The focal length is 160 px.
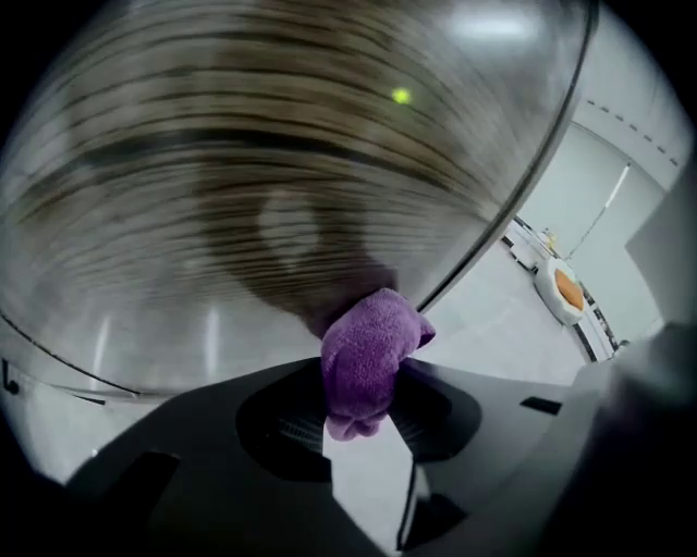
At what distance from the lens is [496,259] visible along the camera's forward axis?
141.0cm

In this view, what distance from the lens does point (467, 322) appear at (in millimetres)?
665

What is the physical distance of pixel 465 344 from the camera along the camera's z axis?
0.58 meters

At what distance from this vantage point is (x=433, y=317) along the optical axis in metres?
0.63

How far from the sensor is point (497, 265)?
129.7cm

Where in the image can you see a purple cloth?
(368, 356)

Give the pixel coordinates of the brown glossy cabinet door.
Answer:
[261, 196]

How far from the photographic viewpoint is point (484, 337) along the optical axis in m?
0.63
